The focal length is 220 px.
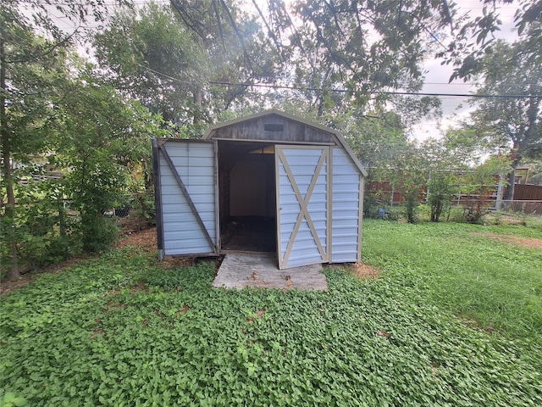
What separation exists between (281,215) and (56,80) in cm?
373

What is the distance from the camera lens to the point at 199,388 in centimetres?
164

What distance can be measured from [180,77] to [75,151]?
15.6 feet

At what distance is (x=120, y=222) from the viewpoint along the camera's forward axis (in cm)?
594

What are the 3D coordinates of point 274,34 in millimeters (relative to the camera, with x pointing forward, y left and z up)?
(3244, -57, 2537)

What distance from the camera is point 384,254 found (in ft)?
15.5

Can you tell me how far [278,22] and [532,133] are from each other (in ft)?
55.4

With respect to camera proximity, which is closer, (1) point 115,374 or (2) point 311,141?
(1) point 115,374

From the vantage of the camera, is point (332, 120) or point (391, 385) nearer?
point (391, 385)

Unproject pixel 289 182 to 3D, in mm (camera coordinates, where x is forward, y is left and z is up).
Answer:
(3803, -320, 365)

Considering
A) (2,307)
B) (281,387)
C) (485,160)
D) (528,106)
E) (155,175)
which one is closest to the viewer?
(281,387)

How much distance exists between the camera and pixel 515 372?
1.94m

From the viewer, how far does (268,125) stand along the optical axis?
147 inches

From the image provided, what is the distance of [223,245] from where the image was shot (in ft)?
16.3

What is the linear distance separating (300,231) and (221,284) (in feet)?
5.31

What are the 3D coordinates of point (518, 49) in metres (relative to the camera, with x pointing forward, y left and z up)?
(2.09, -2.40, 1.49)

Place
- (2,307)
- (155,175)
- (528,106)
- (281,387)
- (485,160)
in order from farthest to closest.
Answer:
1. (528,106)
2. (485,160)
3. (155,175)
4. (2,307)
5. (281,387)

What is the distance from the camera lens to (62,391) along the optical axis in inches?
61.3

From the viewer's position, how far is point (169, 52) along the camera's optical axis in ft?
22.0

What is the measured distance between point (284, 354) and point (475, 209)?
10.0 meters

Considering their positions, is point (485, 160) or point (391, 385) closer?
point (391, 385)

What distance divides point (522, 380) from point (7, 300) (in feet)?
18.0

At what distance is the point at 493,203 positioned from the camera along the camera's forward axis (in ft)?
27.1
